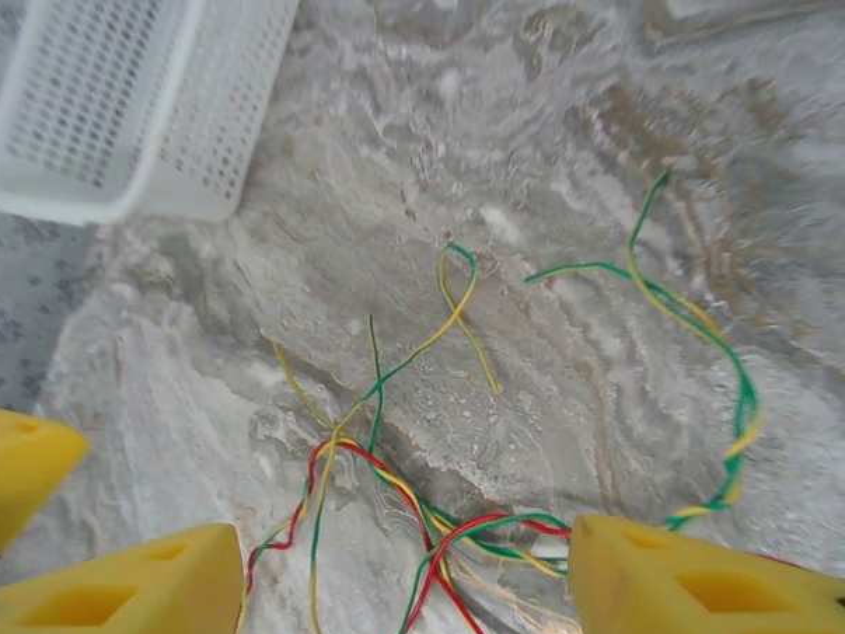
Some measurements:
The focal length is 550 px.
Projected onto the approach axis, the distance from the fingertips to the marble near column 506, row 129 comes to 28.2 cm.
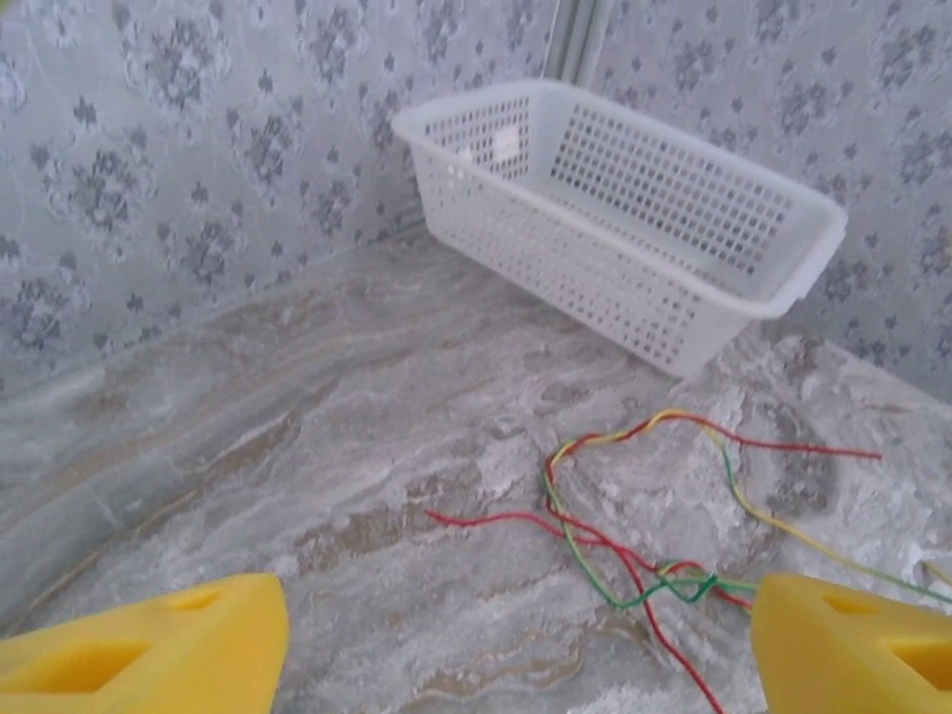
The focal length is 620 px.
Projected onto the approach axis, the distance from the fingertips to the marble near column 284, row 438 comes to 25.5 cm.
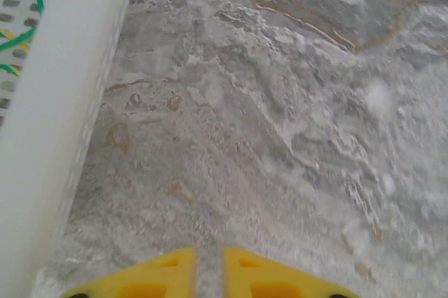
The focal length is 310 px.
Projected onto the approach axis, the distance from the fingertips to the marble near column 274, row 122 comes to 8.5 cm.
